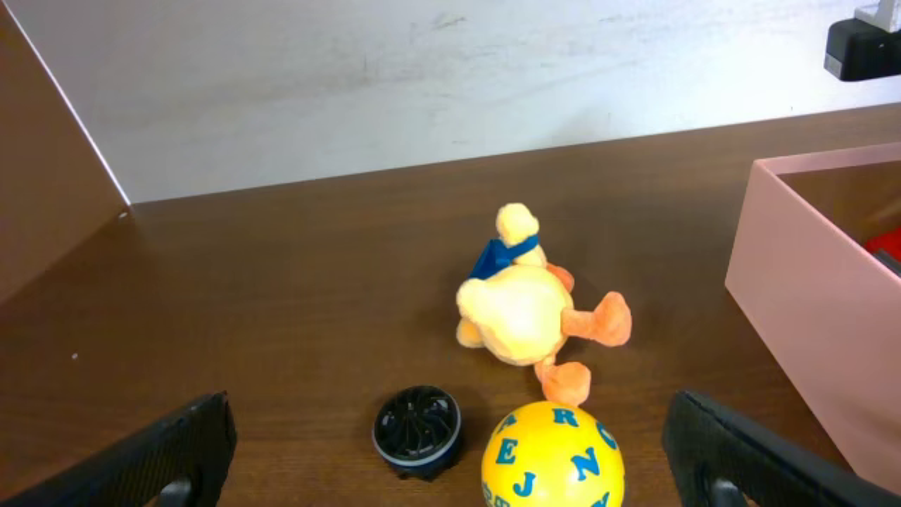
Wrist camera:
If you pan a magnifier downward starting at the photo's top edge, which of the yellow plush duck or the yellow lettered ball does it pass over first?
the yellow plush duck
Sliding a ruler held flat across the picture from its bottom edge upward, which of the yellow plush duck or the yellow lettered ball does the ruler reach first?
the yellow lettered ball
